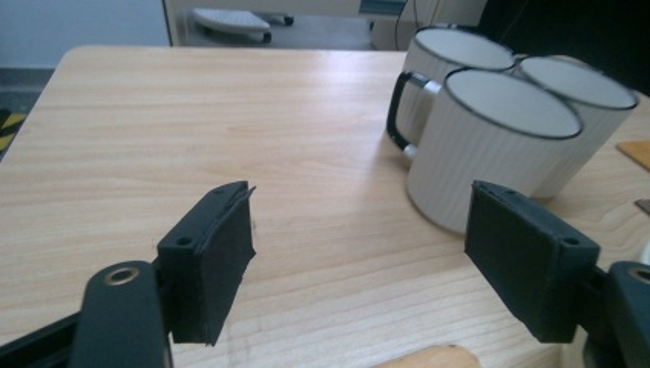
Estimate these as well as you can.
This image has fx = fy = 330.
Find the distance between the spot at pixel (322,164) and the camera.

28.8cm

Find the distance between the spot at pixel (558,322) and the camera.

7.1cm

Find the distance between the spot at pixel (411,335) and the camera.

18.9cm

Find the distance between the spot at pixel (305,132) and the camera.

31.8cm

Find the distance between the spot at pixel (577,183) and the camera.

32.2cm

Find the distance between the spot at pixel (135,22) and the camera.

123.7cm

